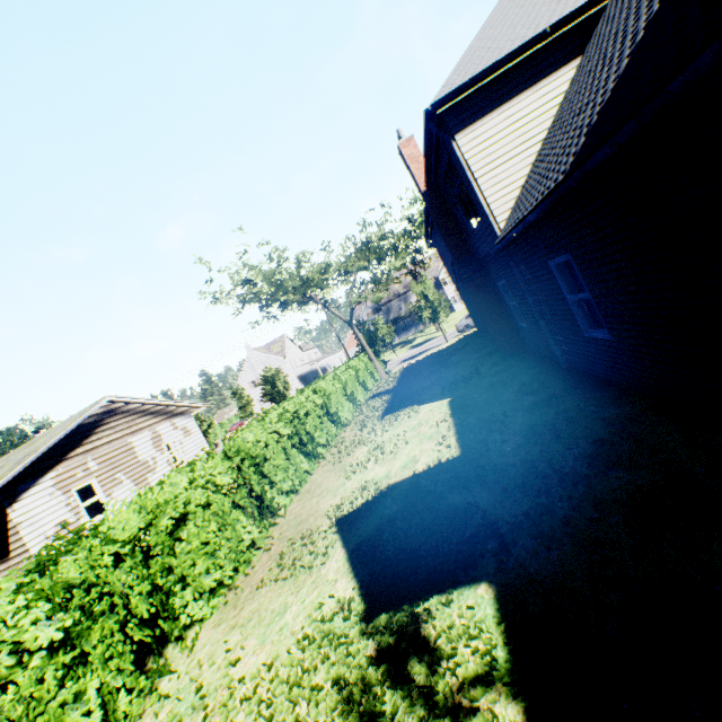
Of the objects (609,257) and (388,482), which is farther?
(388,482)

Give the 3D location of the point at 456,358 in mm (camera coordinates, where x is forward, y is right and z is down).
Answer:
(18000, 4753, -141)

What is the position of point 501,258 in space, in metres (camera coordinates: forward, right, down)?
(9.88, 3.84, -2.79)

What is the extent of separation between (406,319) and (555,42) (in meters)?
56.2

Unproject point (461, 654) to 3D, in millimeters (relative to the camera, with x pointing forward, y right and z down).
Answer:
(3252, 910, 2647)

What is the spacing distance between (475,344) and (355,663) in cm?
1650

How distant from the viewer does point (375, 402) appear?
18.2 metres

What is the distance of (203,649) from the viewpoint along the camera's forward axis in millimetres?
5426

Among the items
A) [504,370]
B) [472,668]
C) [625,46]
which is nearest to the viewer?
[472,668]

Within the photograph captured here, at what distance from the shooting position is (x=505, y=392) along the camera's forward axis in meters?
9.23

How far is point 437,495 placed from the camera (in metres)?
6.29

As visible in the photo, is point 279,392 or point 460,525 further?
point 279,392

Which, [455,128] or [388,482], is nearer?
[388,482]

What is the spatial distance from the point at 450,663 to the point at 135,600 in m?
4.67

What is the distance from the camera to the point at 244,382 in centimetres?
6738

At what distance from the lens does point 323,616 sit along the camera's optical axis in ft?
15.0

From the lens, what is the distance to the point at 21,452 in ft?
50.5

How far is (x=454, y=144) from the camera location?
862 centimetres

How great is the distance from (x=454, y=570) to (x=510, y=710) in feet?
5.42

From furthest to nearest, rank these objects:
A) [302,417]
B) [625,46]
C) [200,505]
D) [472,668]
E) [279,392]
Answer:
[279,392] > [302,417] > [200,505] > [625,46] > [472,668]

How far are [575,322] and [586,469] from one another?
11.1 ft

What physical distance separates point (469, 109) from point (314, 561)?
10.1 metres

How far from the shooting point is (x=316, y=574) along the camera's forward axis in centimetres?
582
